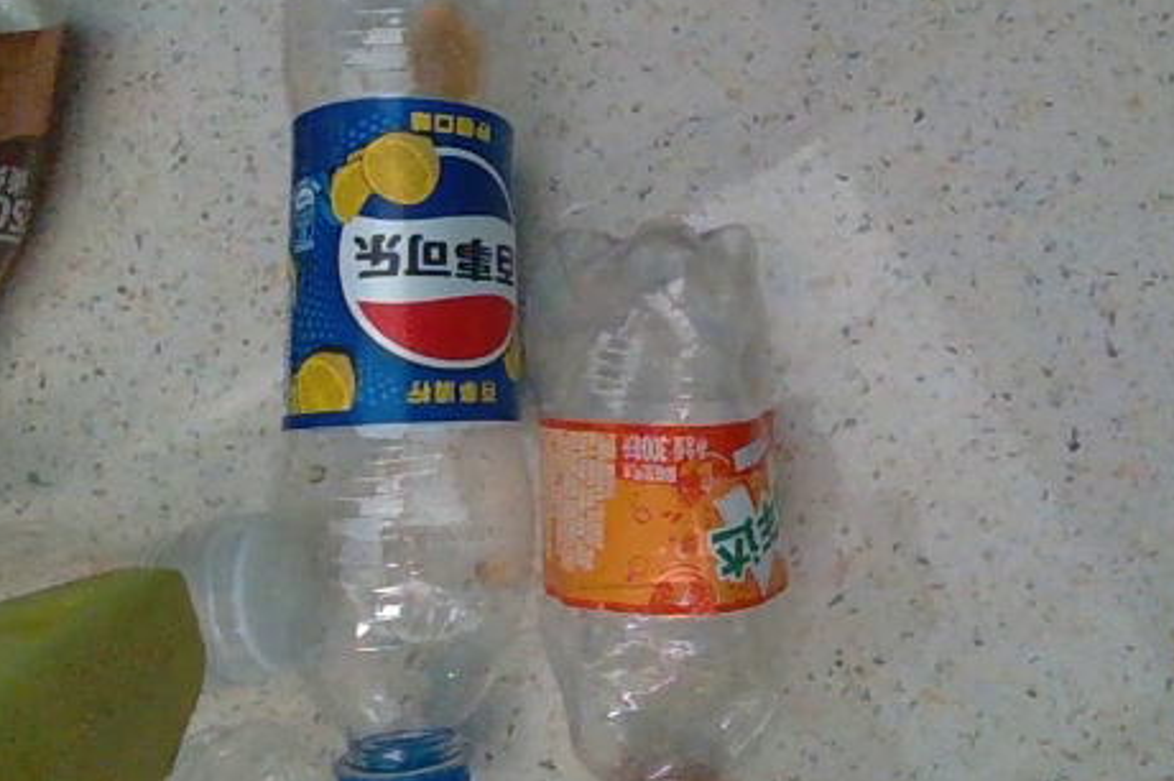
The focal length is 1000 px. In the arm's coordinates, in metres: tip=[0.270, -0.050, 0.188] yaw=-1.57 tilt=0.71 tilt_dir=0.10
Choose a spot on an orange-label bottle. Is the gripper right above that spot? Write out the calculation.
Orange-label bottle: at (659, 514)
Spot straight below the gripper: (739, 546)
Offset right in the image ≈ -0.016 m
Offset up in the image ≈ 0.007 m
Image right, in the arm's axes = (cos(yaw), sin(yaw)) = (cos(-1.57), sin(-1.57)) = (0.001, -1.000)
Image up, in the arm's axes = (-sin(yaw), cos(yaw)) = (1.000, 0.001)
Move = offset right × image right + offset up × image up = -0.016 × (0.001, -1.000) + 0.007 × (1.000, 0.001) = (0.007, 0.016) m
Goal = tip + move = (0.270, -0.050) + (0.007, 0.016) = (0.277, -0.034) m
Length of the move = √(0.007² + 0.016²) = 0.017 m
Lined up (within 0.02 m)? 0.017 < 0.02, so yes
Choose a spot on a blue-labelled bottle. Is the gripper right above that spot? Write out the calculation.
Blue-labelled bottle: at (404, 491)
Spot straight below the gripper: (739, 546)
Offset right in the image ≈ -0.074 m
Offset up in the image ≈ 0.013 m
Image right, in the arm's axes = (cos(yaw), sin(yaw)) = (cos(-1.57), sin(-1.57)) = (0.001, -1.000)
Image up, in the arm's axes = (-sin(yaw), cos(yaw)) = (1.000, 0.001)
Move = offset right × image right + offset up × image up = -0.074 × (0.001, -1.000) + 0.013 × (1.000, 0.001) = (0.013, 0.074) m
Goal = tip + move = (0.270, -0.050) + (0.013, 0.074) = (0.283, 0.024) m
Length of the move = √(0.013² + 0.074²) = 0.075 m
Lined up (within 0.02 m)? 0.075 ≥ 0.02, so no
